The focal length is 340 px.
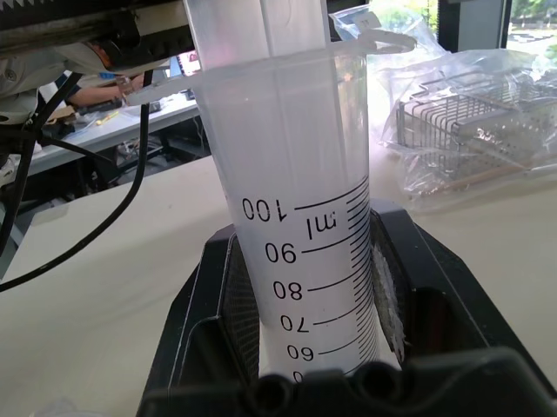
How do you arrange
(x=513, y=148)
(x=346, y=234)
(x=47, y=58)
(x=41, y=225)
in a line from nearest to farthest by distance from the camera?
(x=346, y=234), (x=47, y=58), (x=513, y=148), (x=41, y=225)

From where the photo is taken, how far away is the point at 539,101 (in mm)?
351

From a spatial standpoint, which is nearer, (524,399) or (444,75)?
(524,399)

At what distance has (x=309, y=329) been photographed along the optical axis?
8.2 cm

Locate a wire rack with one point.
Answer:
[453, 122]

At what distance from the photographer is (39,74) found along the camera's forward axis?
6.78 inches

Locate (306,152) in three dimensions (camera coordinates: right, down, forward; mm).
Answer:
(6, -11, 66)

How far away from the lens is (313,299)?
3.09 inches

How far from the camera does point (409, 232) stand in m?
0.072

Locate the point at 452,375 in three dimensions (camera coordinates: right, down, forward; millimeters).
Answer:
(30, 28, 58)

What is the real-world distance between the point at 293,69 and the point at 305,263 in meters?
0.039

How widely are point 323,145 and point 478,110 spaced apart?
38.0 cm

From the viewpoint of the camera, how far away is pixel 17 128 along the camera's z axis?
196mm

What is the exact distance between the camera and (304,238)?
72 mm

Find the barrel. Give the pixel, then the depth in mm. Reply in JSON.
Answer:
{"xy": [305, 226], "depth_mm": 71}

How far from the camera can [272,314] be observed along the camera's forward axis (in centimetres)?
8.4

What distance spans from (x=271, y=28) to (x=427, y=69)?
1.609 feet

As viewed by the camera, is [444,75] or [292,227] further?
[444,75]

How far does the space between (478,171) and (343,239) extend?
0.352 meters
